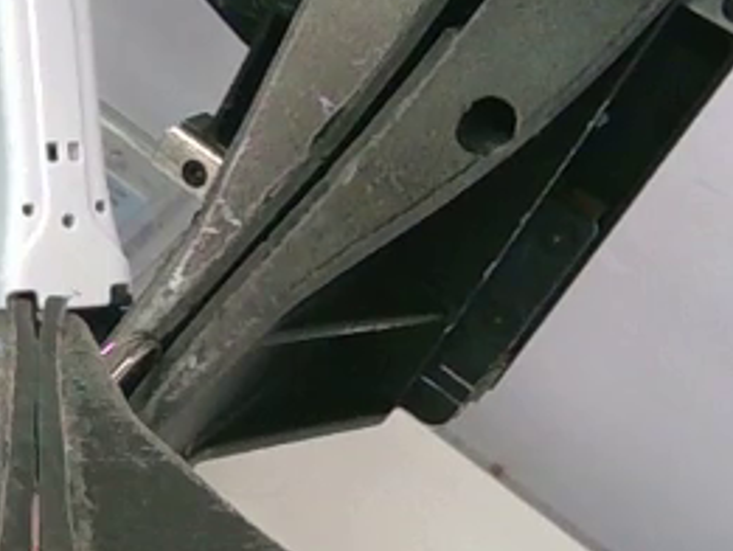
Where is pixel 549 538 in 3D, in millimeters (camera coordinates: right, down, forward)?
(102, 156, 786)

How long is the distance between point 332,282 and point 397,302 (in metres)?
0.020

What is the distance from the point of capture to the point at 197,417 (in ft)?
0.587

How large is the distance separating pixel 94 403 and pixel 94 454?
0.043ft

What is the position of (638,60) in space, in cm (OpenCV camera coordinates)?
(4.3, -3.6, 21.6)

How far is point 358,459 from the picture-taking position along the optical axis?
2.453 ft

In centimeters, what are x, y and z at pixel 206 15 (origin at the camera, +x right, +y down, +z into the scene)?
(-10.2, -16.6, 77.0)

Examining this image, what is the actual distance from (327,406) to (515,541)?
1.892 feet

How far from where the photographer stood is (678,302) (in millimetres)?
765

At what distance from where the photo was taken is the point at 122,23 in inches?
31.37

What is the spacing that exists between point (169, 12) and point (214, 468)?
29.7 cm

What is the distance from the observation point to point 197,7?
76.9 centimetres

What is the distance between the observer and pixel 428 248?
21.1 centimetres

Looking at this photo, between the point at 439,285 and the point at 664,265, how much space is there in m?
0.561

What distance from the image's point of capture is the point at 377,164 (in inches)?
7.35

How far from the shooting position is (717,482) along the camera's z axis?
0.819 m

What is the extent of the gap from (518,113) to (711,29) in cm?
4.1

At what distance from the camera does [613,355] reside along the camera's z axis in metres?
0.799
